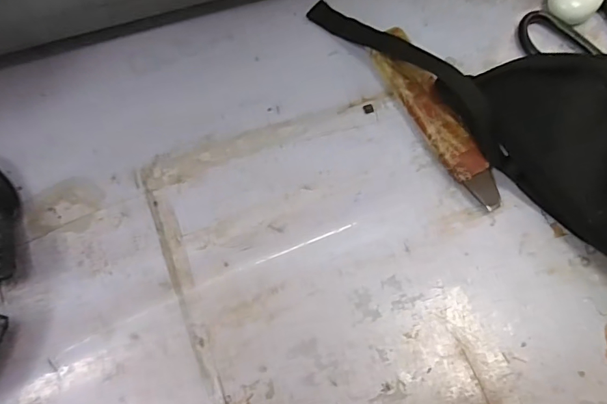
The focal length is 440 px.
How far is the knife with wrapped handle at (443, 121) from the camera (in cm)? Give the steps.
Edges: (372, 50), (489, 211)
Actual size ≈ 17.1 cm
Size in the image = √((489 − 372)² + (211 − 50)²) = 199 px
Depth = focal length × actual size ÷ size in the image = 440 × 17.1 ÷ 199 = 37.8 cm
